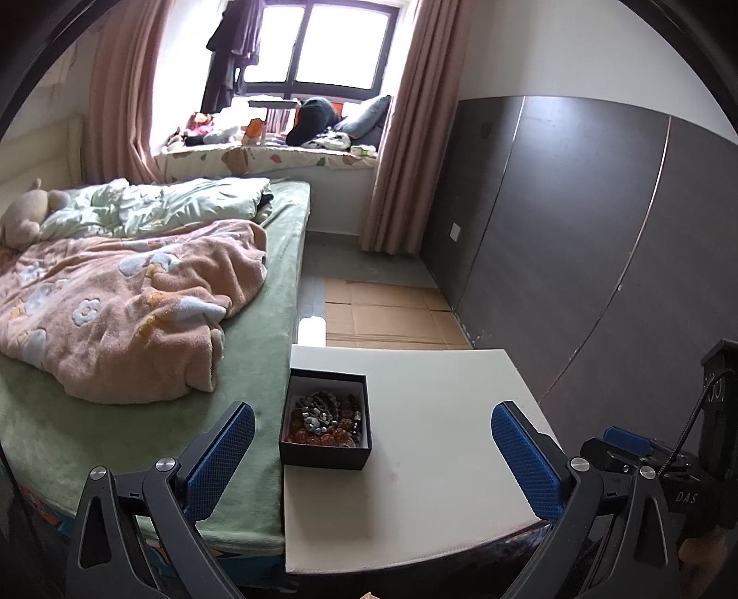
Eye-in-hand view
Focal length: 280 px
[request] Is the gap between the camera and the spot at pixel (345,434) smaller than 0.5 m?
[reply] yes
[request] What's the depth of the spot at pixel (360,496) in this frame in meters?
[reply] 0.296 m
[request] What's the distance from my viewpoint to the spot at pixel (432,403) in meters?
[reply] 0.436 m
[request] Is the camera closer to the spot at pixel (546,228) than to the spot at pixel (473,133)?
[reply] yes
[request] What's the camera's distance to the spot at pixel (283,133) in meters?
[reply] 1.911 m
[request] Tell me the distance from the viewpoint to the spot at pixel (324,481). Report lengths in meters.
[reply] 0.302 m
